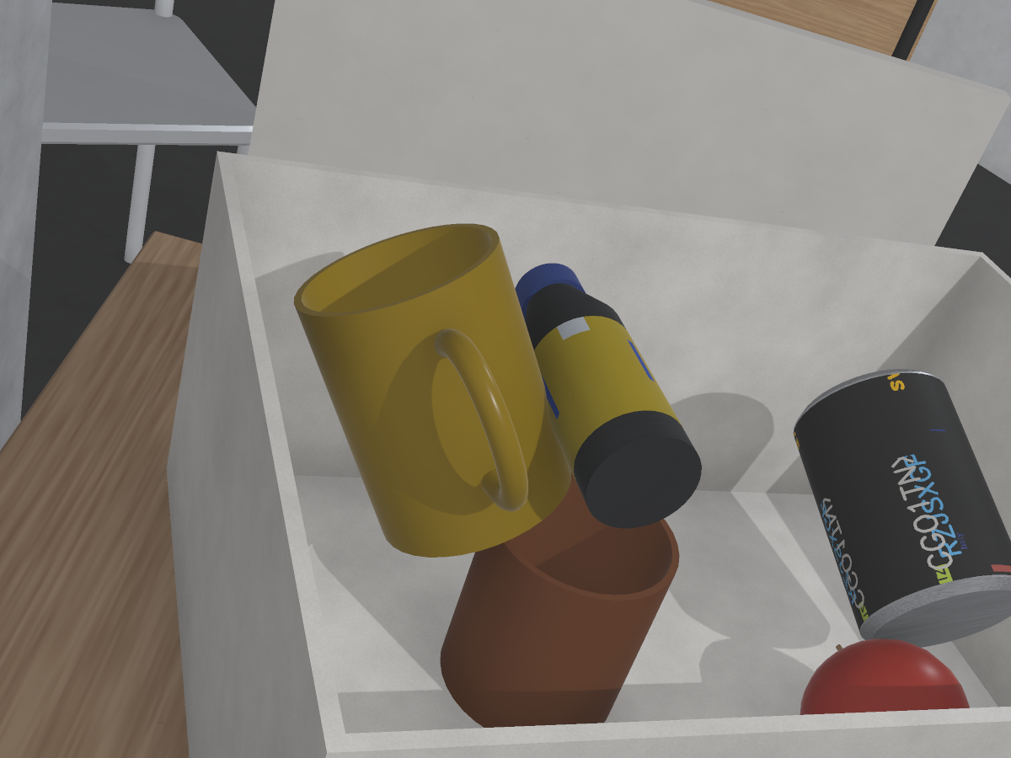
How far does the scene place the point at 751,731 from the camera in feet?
1.044

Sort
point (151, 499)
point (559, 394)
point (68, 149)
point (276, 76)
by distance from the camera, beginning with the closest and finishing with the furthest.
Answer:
1. point (559, 394)
2. point (151, 499)
3. point (276, 76)
4. point (68, 149)

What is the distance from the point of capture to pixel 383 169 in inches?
44.48

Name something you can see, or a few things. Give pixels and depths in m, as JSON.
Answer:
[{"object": "mug", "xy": [552, 627], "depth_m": 0.477}, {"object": "can", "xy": [906, 509], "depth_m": 0.528}]

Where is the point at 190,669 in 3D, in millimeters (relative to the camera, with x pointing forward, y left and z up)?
(478, 122, -113)

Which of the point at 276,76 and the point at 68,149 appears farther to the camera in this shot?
the point at 68,149

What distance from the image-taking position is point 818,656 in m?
0.609

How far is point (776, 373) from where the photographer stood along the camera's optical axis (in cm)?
65.9

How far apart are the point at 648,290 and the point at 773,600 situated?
6.89 inches

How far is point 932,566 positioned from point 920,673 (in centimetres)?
4.4

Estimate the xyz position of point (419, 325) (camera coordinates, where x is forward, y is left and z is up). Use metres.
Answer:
(0.429, 0.030, 0.019)

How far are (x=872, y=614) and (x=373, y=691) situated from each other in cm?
21.4

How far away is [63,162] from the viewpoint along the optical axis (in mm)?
2437

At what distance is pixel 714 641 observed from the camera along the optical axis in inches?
23.51

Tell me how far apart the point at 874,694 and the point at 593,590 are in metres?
0.127

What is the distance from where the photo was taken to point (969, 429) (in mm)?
646

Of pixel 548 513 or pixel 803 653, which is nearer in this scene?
pixel 548 513

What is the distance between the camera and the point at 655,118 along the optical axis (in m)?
1.087
